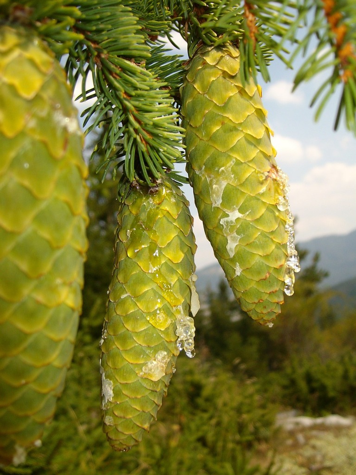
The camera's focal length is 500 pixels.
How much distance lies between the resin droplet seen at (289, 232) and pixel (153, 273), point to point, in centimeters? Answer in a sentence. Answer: In the real scene, the resin droplet seen at (289, 232) and pixel (153, 273) are separated by 5.8 cm, point to point.
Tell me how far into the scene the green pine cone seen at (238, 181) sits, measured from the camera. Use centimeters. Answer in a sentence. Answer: The green pine cone seen at (238, 181) is at a depth of 19.0 cm.
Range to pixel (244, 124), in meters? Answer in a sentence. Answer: Relative to the camera, pixel (244, 124) sits at a depth of 0.192 m.
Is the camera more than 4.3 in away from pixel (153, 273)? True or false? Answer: true
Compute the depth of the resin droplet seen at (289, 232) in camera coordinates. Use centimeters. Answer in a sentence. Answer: Measured from the camera, the resin droplet seen at (289, 232) is 20.5 cm away.
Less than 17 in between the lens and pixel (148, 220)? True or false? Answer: true
